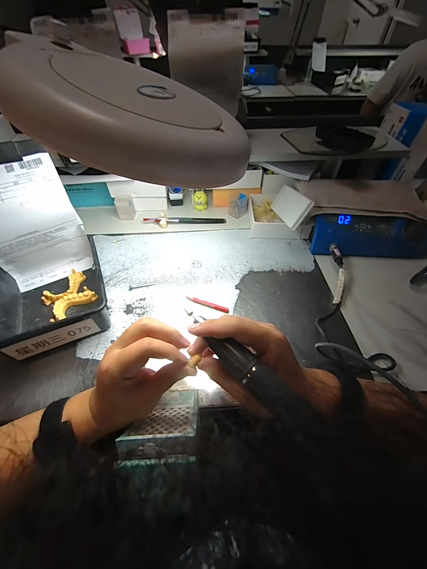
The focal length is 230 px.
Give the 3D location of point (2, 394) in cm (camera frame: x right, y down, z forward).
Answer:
(-27.9, 14.5, 31.0)

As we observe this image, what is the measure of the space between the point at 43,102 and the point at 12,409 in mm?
346

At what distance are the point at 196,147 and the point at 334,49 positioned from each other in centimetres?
222.2

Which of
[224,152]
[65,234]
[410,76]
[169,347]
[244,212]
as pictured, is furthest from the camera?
[410,76]

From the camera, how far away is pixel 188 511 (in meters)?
0.261

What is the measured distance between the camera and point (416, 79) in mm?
1093

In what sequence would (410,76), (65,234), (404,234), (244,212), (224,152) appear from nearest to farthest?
(224,152)
(65,234)
(404,234)
(244,212)
(410,76)

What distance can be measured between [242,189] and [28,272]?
478 millimetres

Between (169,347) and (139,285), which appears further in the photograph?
(139,285)

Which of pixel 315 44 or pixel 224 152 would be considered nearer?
pixel 224 152

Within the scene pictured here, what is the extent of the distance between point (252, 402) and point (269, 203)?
477 mm

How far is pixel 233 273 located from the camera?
0.452 m

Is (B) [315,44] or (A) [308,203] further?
(B) [315,44]

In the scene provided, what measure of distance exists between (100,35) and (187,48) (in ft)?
0.542

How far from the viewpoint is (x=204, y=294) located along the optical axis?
414 millimetres

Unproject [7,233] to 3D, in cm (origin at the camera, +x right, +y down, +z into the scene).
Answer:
(-31.9, -7.9, 36.2)

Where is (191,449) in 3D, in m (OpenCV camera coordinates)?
(-0.027, 0.202, 0.288)

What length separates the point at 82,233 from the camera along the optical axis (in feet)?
1.370

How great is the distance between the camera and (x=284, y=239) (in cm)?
51.3

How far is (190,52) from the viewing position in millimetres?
466

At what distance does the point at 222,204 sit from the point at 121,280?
0.320 meters

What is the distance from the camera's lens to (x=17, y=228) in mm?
364

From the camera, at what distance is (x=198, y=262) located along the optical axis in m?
0.472
